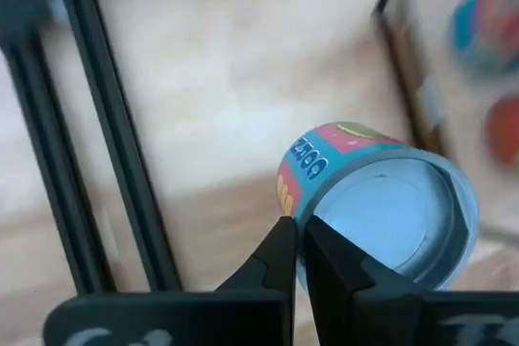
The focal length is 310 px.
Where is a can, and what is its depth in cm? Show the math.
Pixel: (385, 190)
Edges: (283, 160), (475, 239)
Size in the image = √((475 - 283)² + (239 - 160)²) = 208 px
True size ≈ 7.9 cm
Distance from the camera = focal length · true size / size in the image = 310 · 7.9 / 208 = 11.8 cm
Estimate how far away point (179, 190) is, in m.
0.265
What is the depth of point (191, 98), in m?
0.265
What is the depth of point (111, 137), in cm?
24.5
